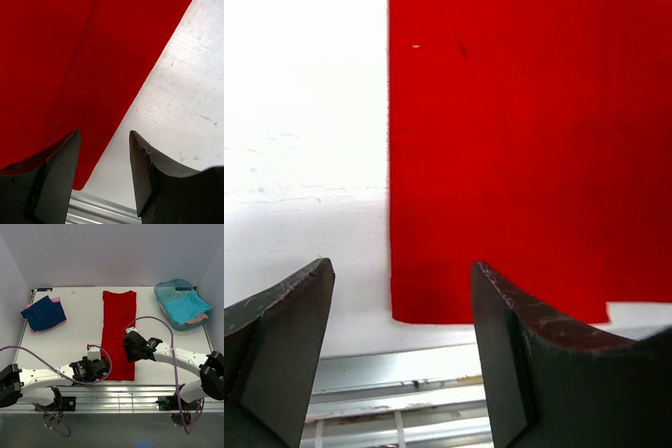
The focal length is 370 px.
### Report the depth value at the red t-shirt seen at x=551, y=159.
Around 20.9 cm.

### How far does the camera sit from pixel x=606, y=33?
About 20.5 cm from the camera.

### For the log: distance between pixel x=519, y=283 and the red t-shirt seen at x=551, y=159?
It comes to 7.2 cm.

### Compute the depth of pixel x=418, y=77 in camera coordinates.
18.7 cm or so.

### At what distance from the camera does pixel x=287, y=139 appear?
Somewhere near 17.8 cm.

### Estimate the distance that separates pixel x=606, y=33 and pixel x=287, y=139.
The distance is about 17.8 cm.

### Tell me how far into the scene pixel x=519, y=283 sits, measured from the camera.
That's 21.3 cm.

